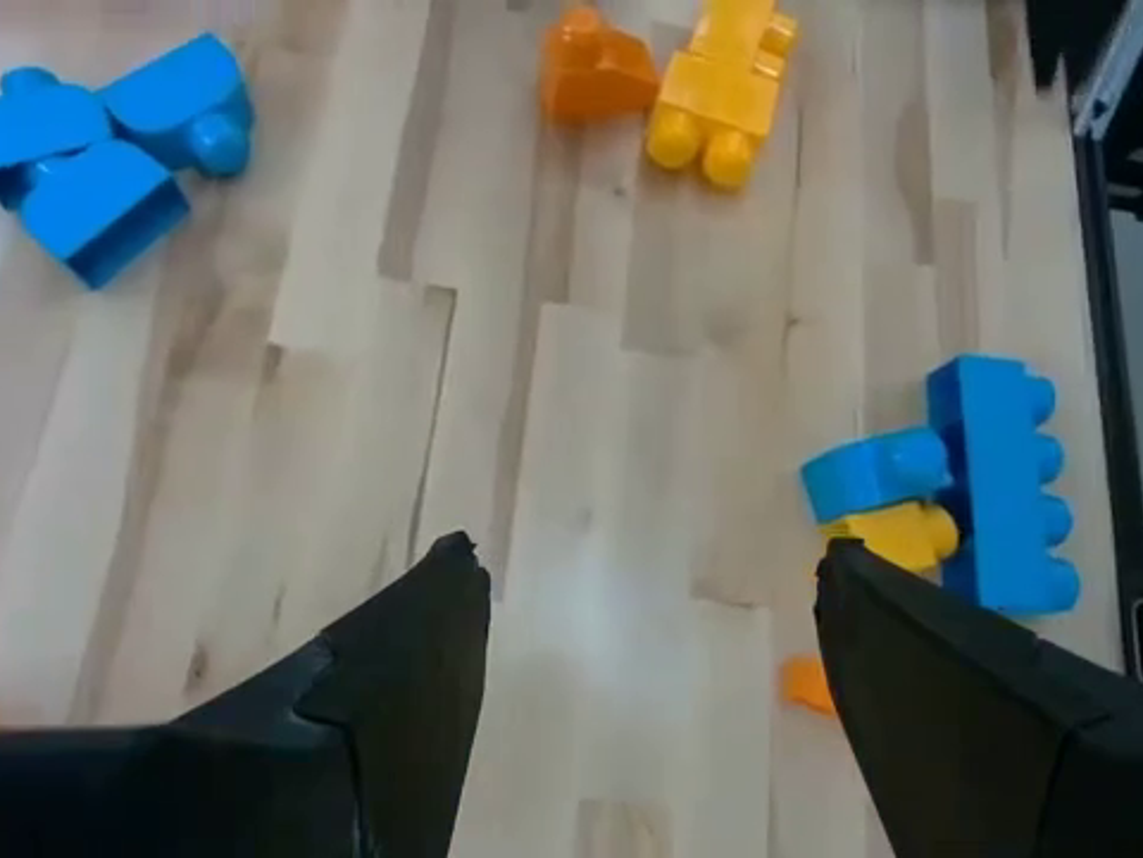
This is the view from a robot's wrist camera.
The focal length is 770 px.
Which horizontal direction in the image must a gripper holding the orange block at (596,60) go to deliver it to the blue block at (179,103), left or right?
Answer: left
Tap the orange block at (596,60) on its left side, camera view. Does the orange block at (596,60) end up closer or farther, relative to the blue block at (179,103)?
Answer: farther
